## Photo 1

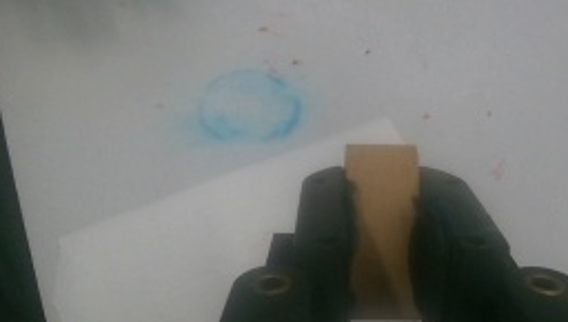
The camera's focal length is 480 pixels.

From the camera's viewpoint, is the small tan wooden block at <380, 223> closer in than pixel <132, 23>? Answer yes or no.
yes
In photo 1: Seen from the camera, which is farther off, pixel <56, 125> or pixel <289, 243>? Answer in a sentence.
Pixel <56, 125> is farther.
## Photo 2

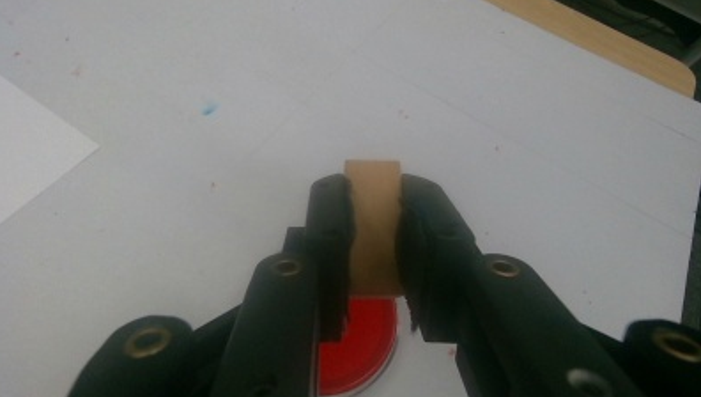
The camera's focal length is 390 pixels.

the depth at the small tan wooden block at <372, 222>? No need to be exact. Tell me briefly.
Roughly 4 inches.
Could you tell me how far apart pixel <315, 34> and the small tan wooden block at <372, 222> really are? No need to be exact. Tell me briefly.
Estimated: 10 inches.
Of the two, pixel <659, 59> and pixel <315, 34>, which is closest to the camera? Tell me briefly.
pixel <315, 34>
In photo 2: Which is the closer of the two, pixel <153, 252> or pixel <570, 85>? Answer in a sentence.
Pixel <153, 252> is closest.
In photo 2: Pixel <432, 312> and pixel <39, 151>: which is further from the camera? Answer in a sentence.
I think pixel <39, 151>.
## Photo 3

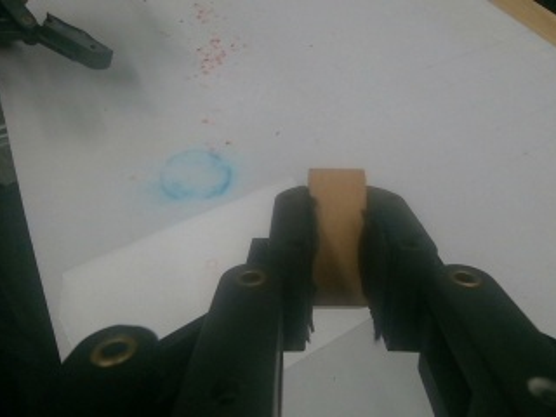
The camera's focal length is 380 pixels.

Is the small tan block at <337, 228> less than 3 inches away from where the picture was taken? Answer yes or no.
no
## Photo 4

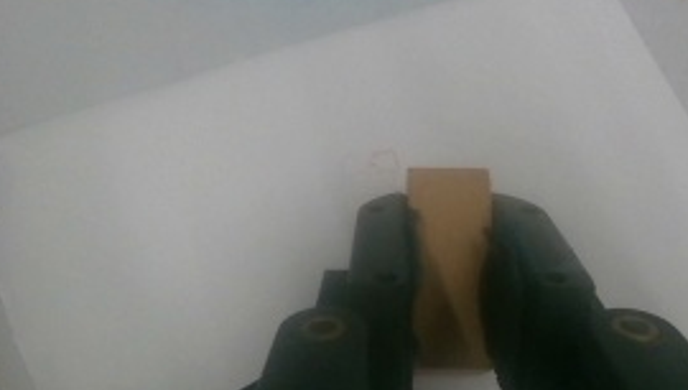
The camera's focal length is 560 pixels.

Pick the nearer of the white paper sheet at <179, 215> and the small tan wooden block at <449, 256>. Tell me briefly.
Closer: the small tan wooden block
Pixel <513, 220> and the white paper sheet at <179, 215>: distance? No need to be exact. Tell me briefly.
Looks like 3 inches.
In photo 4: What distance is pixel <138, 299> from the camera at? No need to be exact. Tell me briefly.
Close to 5 inches.
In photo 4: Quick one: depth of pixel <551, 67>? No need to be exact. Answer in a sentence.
Its depth is about 5 inches.
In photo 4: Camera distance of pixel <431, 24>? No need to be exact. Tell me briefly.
Looks like 5 inches.
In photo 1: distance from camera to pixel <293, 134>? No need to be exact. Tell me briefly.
Estimated at 9 inches.
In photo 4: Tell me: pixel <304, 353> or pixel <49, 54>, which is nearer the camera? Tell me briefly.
Looks like pixel <304, 353>.
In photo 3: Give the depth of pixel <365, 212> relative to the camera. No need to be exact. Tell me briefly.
Roughly 4 inches from the viewpoint.
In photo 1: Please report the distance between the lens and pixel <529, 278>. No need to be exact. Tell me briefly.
About 3 inches from the camera.
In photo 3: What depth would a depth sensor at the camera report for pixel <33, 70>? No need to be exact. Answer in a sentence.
The camera is 13 inches from pixel <33, 70>.
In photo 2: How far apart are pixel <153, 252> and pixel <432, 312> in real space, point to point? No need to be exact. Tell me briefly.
Just about 7 inches.
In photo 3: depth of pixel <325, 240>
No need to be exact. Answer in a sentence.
I'd say 4 inches.
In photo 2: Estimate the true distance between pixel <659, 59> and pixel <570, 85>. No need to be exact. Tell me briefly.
Estimated: 6 inches.
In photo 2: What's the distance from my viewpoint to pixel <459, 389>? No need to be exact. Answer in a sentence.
It's about 8 inches away.
